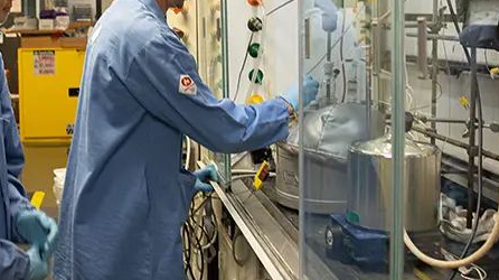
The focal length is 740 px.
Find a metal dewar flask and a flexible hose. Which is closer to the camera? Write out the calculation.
Metal dewar flask: pixel (320, 158), depth ≈ 161.0 cm
Flexible hose: pixel (498, 212), depth ≈ 132.6 cm
Depths: 132.6 < 161.0
Closer to the camera: flexible hose
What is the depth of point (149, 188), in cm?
177.9
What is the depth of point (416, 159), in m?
1.537
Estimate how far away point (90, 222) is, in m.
1.810
